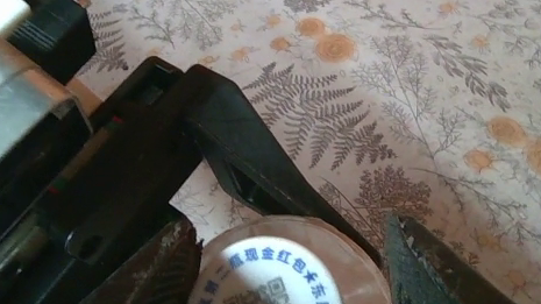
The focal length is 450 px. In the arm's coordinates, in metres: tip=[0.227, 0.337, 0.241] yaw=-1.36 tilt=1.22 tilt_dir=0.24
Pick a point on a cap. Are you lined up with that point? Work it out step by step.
Cap: at (272, 303)
Going straight down, the gripper lands at: (292, 239)
Gap right in the picture: about -0.003 m
Gap up in the picture: about -0.015 m
Picture right, in the arm's axes = (cos(yaw), sin(yaw)) = (cos(-1.36), sin(-1.36)) = (0.209, -0.978)
Picture up, in the arm's axes = (-sin(yaw), cos(yaw)) = (0.978, 0.209)
Move = gap right * picture right + gap up * picture up = -0.003 * (0.209, -0.978) + (-0.015) * (0.978, 0.209) = (-0.015, 0.000) m
Goal = tip + move = (0.227, 0.337) + (-0.015, 0.000) = (0.212, 0.337) m
Distance to move = sqrt((-0.015)^2 + 0.000^2) = 0.015 m
Lined up (within 0.02 m)? 0.015 < 0.02, so yes
